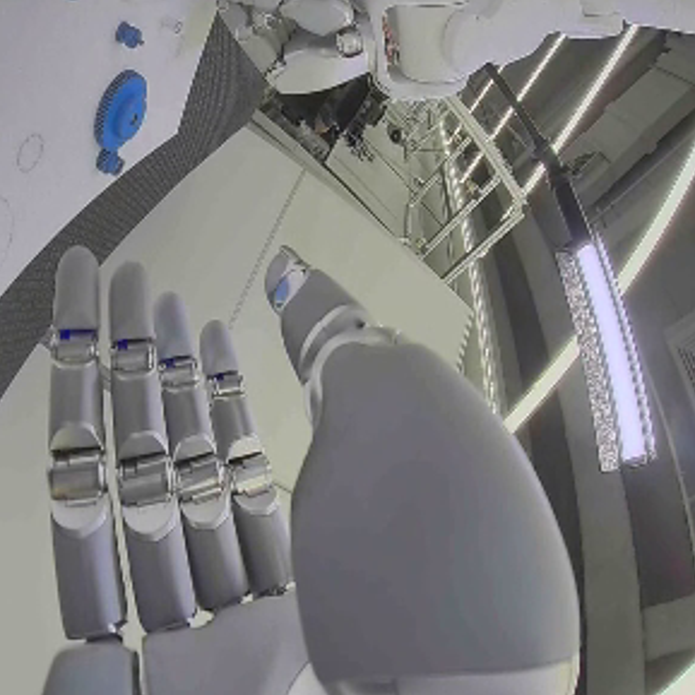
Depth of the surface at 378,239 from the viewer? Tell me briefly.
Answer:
Roughly 1.3 m.
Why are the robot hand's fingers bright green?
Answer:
They're grey, not green.
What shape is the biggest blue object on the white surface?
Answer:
Round, like a disc
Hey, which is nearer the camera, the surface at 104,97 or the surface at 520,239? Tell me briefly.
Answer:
The surface at 104,97 is nearer.
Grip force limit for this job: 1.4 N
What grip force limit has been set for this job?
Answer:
1.4 N
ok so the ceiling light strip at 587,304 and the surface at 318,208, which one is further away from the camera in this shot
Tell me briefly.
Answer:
The surface at 318,208 is the farther one.
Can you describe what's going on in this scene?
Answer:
A grey robotic hand with its fingers extended fills the foreground, near a white surface holding a few blue parts. Another piece of white robotic equipment is at the top, and a metal frame stands in the background. Bright strips of light run across the ceiling on the right.
